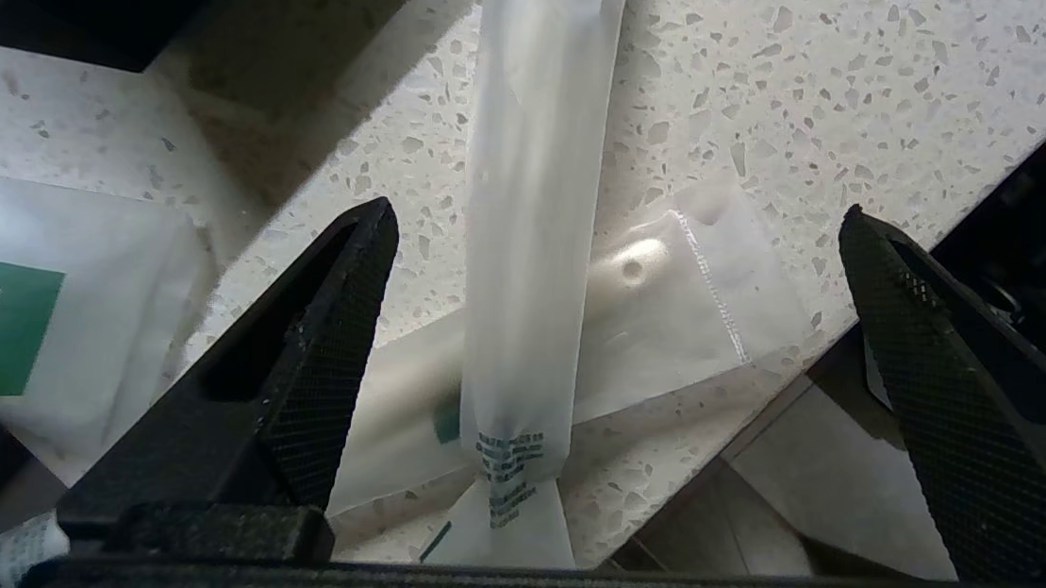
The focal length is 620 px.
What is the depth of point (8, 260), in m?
0.135
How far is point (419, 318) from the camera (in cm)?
15.7
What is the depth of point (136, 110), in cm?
15.6
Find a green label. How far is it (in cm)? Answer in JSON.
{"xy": [22, 325], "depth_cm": 13.5}
